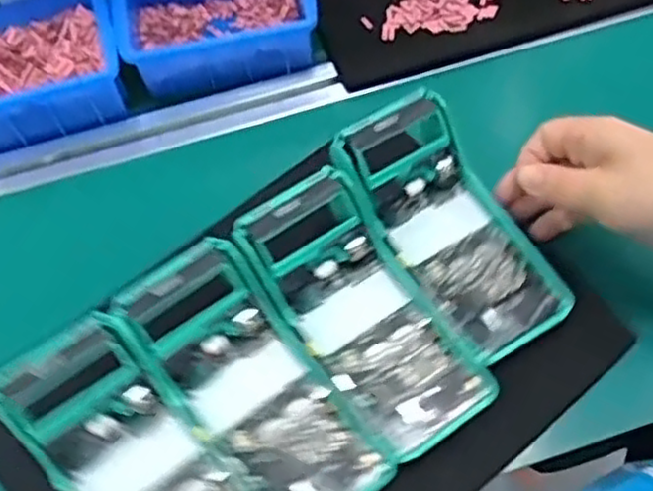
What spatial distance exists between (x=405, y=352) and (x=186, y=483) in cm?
14.8

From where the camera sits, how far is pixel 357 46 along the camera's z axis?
0.565 meters

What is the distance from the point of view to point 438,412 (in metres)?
0.398

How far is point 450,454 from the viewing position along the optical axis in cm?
39.3

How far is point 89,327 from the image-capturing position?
0.383m

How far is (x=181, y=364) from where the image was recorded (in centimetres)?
42.6

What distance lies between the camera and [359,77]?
22.10 inches

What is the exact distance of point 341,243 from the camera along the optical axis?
0.433 m

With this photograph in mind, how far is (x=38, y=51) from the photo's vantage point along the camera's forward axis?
0.555 m

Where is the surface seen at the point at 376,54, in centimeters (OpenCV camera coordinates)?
(4.1, -14.6, 56.2)

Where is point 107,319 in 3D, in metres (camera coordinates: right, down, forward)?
(-0.121, 0.043, 0.395)

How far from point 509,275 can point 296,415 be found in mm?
160

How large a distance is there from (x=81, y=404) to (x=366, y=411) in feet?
0.514

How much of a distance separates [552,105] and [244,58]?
275mm

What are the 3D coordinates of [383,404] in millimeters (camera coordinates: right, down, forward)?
(34, 95, 404)

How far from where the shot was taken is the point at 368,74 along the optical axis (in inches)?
22.09
